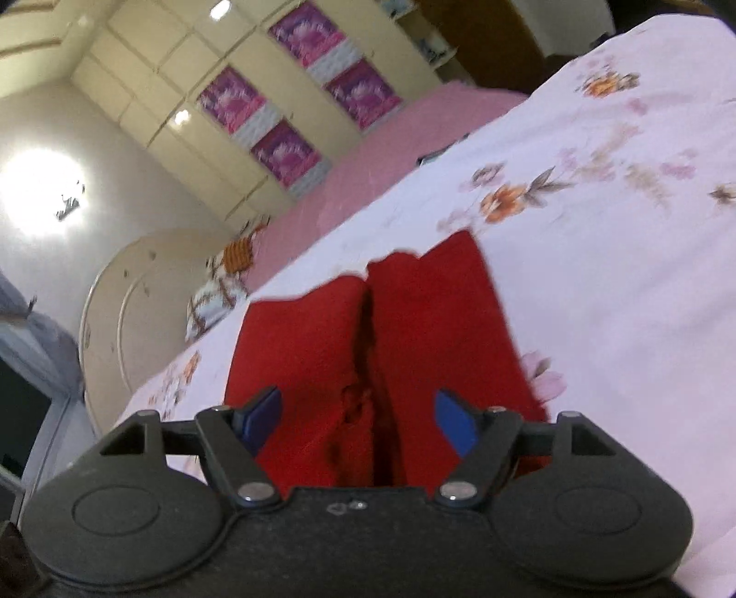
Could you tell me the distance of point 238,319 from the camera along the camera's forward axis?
59.3 centimetres

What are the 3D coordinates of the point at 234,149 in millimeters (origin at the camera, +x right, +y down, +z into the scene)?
(-983, -1274, 2281)

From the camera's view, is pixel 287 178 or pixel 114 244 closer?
pixel 114 244

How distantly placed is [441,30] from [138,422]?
322.3cm

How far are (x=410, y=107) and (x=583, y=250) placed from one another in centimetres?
189.4

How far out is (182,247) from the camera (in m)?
2.04

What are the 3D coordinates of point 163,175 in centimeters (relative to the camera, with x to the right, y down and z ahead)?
(-159.0, -111.7, 222.9)

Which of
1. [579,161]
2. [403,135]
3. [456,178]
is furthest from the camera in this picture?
[403,135]

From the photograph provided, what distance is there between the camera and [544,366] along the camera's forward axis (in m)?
0.19

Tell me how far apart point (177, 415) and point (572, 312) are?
607 mm

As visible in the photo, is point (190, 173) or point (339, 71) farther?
point (190, 173)

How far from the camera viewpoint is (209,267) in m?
2.07

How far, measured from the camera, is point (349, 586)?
3.9 cm

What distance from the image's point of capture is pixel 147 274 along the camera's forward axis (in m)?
1.69

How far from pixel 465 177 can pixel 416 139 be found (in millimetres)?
1051

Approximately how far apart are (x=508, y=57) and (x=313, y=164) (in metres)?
2.05

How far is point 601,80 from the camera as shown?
0.931 feet

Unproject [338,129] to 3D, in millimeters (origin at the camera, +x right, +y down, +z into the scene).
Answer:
(-177, -1383, 2283)

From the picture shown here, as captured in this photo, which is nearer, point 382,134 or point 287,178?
point 382,134

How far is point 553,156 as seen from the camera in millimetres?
289

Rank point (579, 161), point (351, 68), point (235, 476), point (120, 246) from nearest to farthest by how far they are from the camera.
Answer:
point (235, 476) → point (579, 161) → point (120, 246) → point (351, 68)

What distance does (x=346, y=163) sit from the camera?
174.7 centimetres

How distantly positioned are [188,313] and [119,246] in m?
0.72
